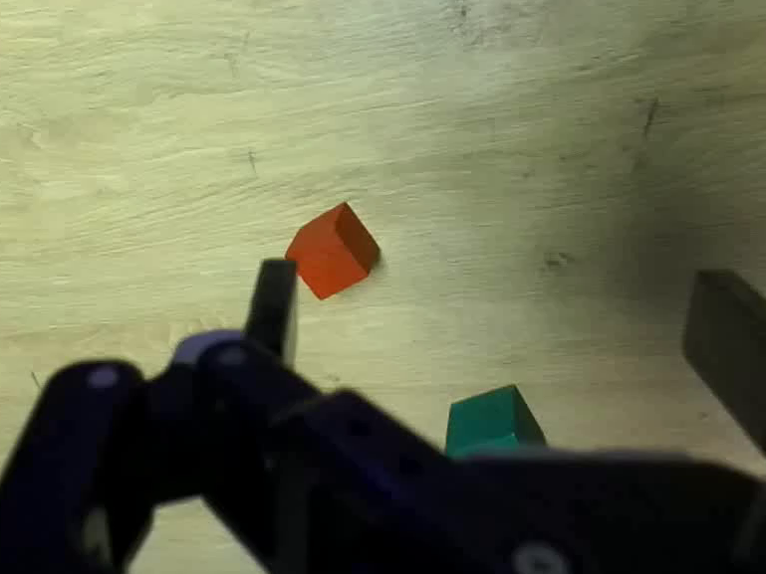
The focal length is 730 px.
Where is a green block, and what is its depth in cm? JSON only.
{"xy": [492, 421], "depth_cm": 48.6}
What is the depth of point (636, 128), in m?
0.413
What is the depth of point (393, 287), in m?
0.491
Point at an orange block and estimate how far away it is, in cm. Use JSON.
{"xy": [333, 249], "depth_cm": 44.3}
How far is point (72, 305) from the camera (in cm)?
55.3
